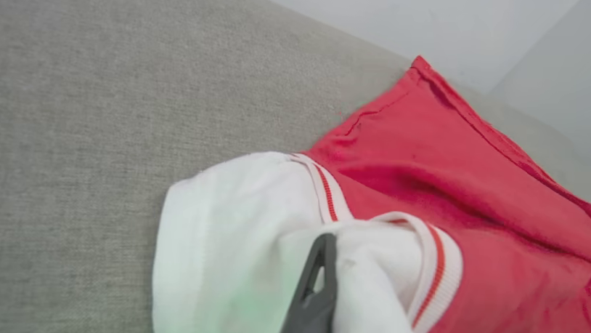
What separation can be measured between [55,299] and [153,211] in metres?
0.05

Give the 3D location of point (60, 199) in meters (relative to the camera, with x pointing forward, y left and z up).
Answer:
(0.152, 0.092, -0.013)

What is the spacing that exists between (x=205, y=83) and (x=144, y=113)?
0.04 meters

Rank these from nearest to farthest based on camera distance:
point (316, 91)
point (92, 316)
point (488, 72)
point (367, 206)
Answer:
1. point (92, 316)
2. point (367, 206)
3. point (316, 91)
4. point (488, 72)

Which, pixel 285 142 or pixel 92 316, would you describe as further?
pixel 285 142

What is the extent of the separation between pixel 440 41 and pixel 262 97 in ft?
1.74

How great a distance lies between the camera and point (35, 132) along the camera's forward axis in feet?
0.54

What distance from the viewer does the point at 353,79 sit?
29.5cm

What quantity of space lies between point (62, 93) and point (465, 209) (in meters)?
0.25

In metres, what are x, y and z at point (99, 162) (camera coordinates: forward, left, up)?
(0.167, 0.085, 0.001)

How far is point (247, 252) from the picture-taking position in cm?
13.3

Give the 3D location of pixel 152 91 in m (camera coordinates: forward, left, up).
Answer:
(0.204, 0.075, 0.039)

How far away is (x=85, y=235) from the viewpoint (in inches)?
5.78

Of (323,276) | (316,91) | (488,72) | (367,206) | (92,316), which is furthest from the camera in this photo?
(488,72)

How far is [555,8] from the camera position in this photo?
0.64m

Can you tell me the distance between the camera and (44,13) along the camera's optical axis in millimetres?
214

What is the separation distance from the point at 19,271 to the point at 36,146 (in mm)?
55

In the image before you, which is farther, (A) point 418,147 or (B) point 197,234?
(A) point 418,147

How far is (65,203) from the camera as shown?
0.15 metres

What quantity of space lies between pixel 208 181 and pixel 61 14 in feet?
0.46

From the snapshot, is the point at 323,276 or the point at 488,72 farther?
the point at 488,72

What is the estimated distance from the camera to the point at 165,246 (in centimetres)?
14.4

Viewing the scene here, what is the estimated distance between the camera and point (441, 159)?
0.874 ft
